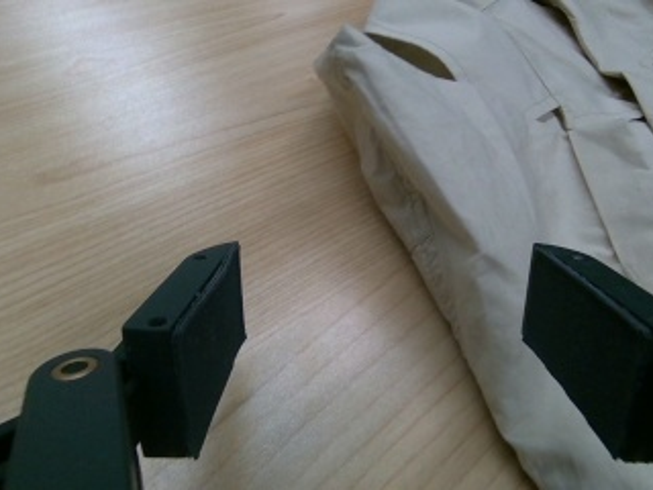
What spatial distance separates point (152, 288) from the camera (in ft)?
0.431

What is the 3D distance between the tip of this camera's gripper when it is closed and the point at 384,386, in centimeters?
3.2

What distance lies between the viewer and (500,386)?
10.8 centimetres

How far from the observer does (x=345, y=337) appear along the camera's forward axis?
0.128m

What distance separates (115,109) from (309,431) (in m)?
0.144

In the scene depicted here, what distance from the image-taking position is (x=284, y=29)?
0.748 ft

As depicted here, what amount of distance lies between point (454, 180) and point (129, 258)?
0.322 ft

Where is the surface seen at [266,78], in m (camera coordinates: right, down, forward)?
(-0.027, -0.075, 0.200)

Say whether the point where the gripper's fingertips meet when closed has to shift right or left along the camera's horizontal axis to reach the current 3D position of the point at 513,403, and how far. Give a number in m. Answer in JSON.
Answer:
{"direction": "right", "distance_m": 0.032}

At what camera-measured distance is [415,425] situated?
0.376ft

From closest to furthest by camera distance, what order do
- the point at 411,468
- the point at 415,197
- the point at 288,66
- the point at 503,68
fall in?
the point at 411,468 → the point at 415,197 → the point at 503,68 → the point at 288,66

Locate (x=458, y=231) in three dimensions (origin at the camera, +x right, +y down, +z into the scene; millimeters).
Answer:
(34, -3, 113)

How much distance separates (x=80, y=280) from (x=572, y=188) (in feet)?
0.574

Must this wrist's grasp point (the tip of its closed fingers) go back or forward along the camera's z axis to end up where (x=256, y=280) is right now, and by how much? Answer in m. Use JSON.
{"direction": "forward", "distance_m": 0.024}

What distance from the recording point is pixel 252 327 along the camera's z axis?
0.127 meters

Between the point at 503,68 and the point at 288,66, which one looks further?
the point at 288,66

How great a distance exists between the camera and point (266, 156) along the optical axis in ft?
0.558

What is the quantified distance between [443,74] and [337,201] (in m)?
0.083

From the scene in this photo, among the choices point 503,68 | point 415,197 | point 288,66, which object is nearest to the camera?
point 415,197

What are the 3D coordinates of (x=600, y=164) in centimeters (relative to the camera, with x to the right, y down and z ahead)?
(10.1, -3.0, 15.9)

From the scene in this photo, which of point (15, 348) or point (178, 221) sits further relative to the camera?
point (178, 221)

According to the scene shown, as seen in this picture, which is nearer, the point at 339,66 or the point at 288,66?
the point at 339,66

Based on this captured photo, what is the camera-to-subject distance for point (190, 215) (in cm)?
14.9

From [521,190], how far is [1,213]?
16.1cm

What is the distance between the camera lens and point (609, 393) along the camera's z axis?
7.0 centimetres

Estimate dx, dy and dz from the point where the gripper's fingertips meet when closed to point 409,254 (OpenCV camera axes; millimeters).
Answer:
(14, -4, 35)

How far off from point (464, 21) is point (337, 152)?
0.277 ft
